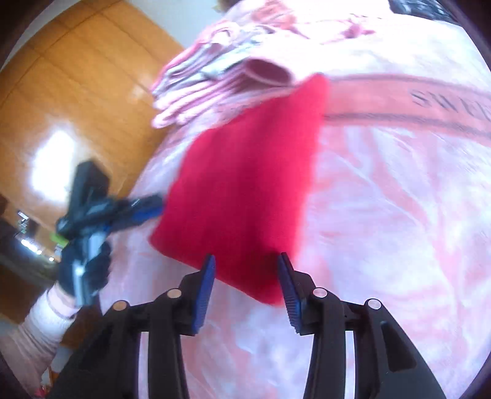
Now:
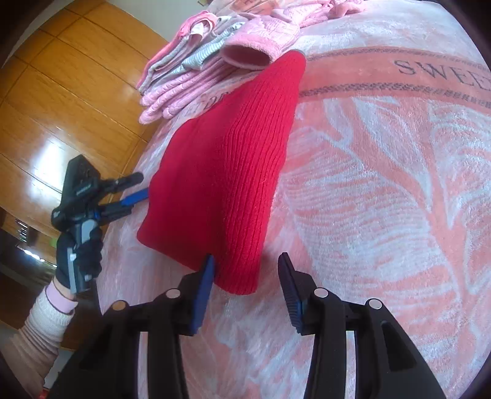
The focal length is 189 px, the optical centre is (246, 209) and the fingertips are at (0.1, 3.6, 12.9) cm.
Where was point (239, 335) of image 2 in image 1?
[262, 343]
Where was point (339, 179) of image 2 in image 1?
[358, 204]
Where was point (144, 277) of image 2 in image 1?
[156, 283]
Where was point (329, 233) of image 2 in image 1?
[347, 251]
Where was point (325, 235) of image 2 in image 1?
[344, 254]
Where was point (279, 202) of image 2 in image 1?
[304, 222]
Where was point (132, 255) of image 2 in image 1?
[143, 260]
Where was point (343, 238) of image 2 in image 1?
[359, 256]
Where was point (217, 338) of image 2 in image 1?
[236, 344]
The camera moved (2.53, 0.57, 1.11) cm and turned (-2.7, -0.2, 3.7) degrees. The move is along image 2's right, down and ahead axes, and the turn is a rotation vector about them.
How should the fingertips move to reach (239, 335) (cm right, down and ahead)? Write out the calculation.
Same point in image 1: (262, 343)
Lens distortion: too large to triangulate
Estimated depth: about 12.6 cm
Right of the camera: about -0.5 cm
Down from the camera: about 10.0 cm
From the fingertips = (right, down, depth) - fingertips = (-0.5, 10.0, 12.6) - (0.1, 3.6, 12.9) = (-0.6, 6.4, -0.3) cm
Is that point where the fingertips would close? no
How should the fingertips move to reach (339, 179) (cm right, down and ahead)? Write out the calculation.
Same point in image 1: (358, 204)
Lens distortion: too large to triangulate
Estimated depth: about 13.1 cm
Right of the camera: about 7.2 cm
Down from the camera: about -2.3 cm
From the fingertips = (right, down, depth) - fingertips = (7.2, -2.3, 13.1) - (0.1, 3.6, 12.9) = (7.1, -5.9, 0.2) cm
Is that point where the fingertips would close? no
